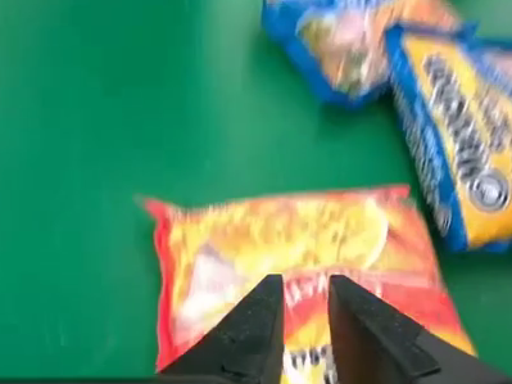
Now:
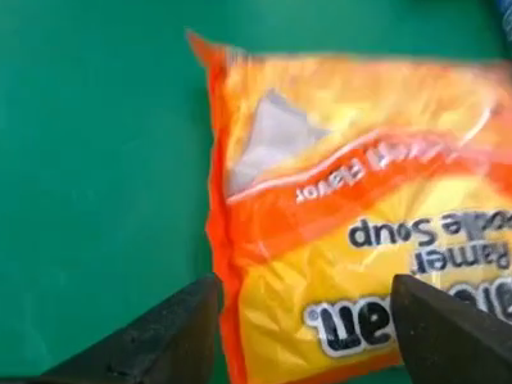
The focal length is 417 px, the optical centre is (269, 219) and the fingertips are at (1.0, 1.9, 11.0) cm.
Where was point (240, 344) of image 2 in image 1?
out of view
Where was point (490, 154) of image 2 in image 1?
[384, 279]
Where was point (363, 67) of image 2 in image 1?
[281, 210]
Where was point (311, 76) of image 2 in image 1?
[238, 224]
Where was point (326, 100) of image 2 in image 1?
[250, 246]
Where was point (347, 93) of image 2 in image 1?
[267, 237]
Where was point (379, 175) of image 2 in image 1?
[294, 310]
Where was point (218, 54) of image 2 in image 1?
[163, 212]
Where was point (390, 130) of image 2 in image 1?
[302, 269]
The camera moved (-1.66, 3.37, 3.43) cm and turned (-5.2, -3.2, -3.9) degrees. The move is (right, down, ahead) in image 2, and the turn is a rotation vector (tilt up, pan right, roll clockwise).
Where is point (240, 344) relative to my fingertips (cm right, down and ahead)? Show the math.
Match in image 1: out of view, so can't triangulate
Depth by eye ≈ 10.7 cm
Right of the camera = (x − centre x) × depth / focal length = (240 − 269) × 10.7 / 417 = -0.7 cm
Down from the camera = (y − centre y) × depth / focal length = (344 − 219) × 10.7 / 417 = 3.2 cm
Offset = (right, down, depth) − fingertips = (-0.7, 3.2, 10.7) − (1.0, 1.9, 11.0) = (-1.7, 1.3, -0.3) cm
Would closing now pinch that exact spot? maybe
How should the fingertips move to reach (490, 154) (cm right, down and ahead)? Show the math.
Match in image 1: (384, 279)
Lens distortion: small
Without the rotation = (384, 279) rotated by (5.2, 3.2, 3.9) degrees = (405, 250)
Parallax in y = 250 − 154 = 96 px
Pixels from centre = 250 − 219 = 31 px
Depth = (focal length × move down − pixels from centre × move ahead) / parallax = (417 × 3.37 − 31 × 3.43) / 96 = (1405.29 − 106.33) / 96 = 1298.96 / 96 = 13.5 cm
Right of the camera = (x − centre x) × depth / focal length = (490 − 269) × 13.5 / 417 = 7.2 cm
Down from the camera = (y − centre y) × depth / focal length = (154 − 219) × 13.5 / 417 = -2.1 cm
Offset = (right, down, depth) − fingertips = (7.2, -2.1, 13.5) − (1.0, 1.9, 11.0) = (6.2, -4.0, 2.5) cm
Would closing now pinch that exact spot? no
